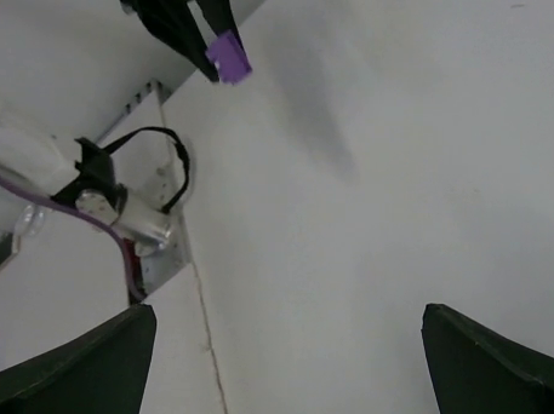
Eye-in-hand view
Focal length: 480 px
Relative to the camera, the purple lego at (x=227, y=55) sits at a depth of 33.1 centimetres.
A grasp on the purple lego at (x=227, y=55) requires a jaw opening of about 2.1 centimetres.
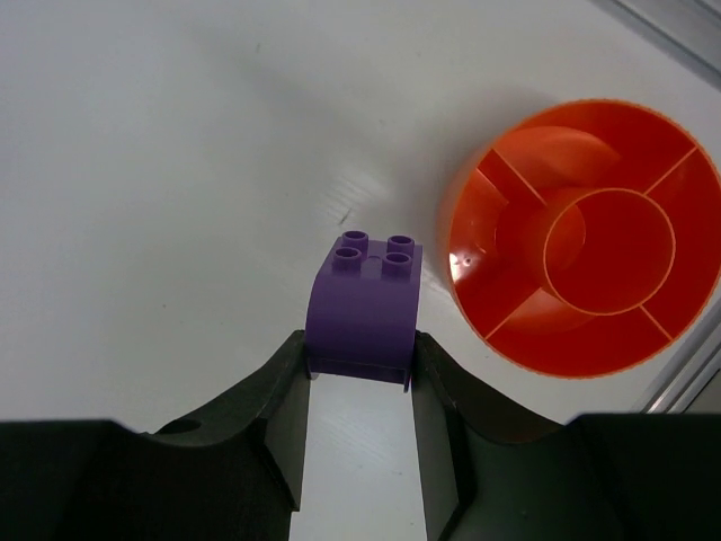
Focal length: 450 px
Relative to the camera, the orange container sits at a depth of 29.6 centimetres.
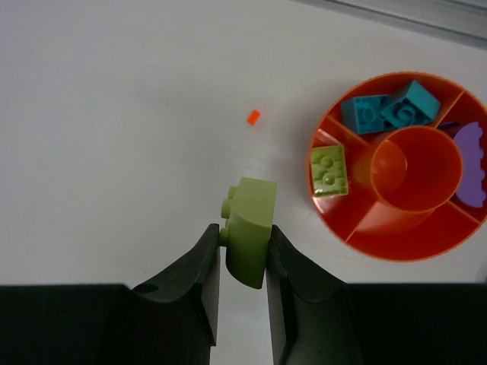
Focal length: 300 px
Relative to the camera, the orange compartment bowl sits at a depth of 26.3 centimetres.
